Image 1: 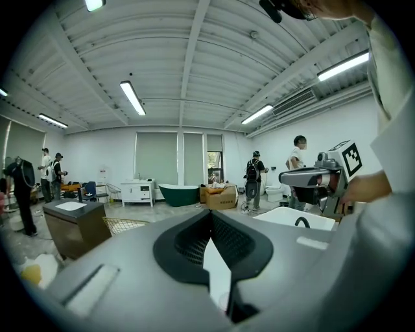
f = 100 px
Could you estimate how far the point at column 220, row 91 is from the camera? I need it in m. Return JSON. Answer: {"value_m": 1.88}
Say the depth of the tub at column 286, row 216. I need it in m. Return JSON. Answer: {"value_m": 0.95}
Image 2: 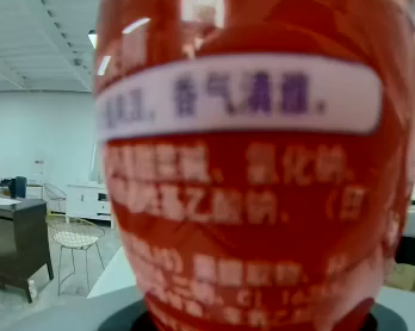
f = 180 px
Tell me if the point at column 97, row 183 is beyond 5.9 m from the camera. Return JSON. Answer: {"value": false}
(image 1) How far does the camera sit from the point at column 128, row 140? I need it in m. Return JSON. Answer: {"value_m": 2.76}
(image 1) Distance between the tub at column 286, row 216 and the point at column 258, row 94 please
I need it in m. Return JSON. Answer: {"value_m": 2.43}
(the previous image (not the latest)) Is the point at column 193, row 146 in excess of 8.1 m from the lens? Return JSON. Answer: {"value": false}
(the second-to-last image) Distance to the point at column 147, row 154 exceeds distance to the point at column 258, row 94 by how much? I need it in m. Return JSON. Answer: {"value_m": 1.22}
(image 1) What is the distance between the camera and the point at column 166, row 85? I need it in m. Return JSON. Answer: {"value_m": 1.54}
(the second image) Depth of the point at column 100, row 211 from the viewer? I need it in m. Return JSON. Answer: {"value_m": 3.14}
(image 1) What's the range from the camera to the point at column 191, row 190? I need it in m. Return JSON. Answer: {"value_m": 2.73}
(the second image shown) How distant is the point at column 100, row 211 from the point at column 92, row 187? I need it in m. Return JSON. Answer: {"value_m": 0.45}
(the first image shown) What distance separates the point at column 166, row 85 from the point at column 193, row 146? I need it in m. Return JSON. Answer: {"value_m": 2.20}
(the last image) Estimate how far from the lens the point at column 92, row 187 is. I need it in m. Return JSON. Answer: {"value_m": 3.14}
